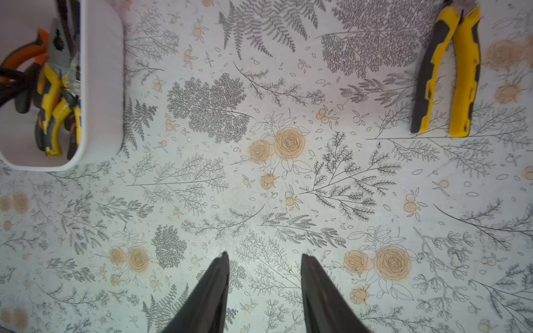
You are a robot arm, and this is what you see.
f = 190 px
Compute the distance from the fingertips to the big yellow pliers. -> 29.8 centimeters
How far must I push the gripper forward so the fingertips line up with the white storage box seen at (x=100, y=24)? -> 23.8 centimeters
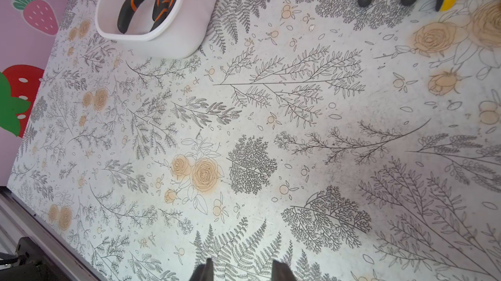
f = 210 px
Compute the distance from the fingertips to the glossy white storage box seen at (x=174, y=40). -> 25.5 centimeters
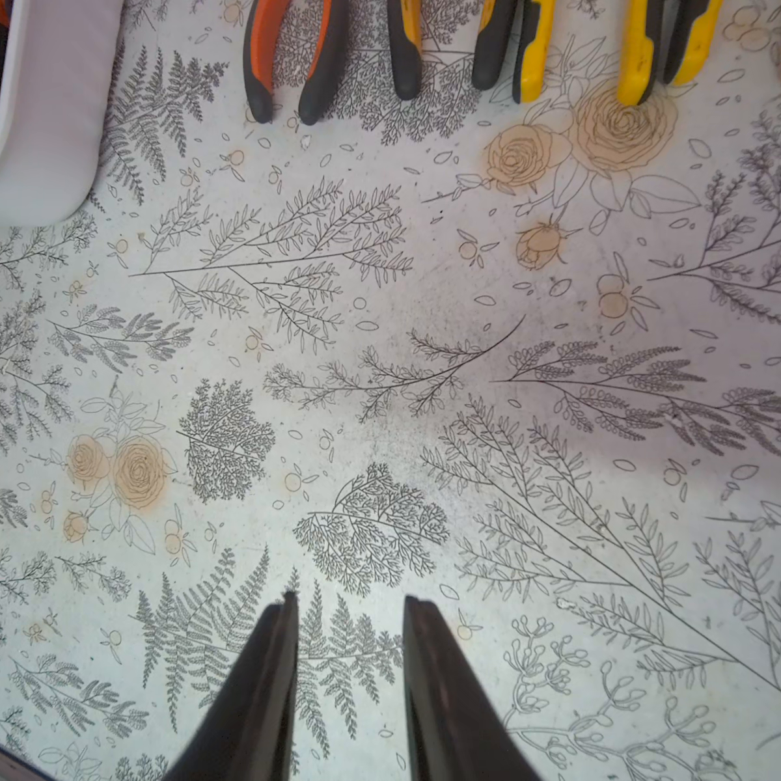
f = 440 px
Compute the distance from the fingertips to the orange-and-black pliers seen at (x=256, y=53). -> 25.1 centimeters
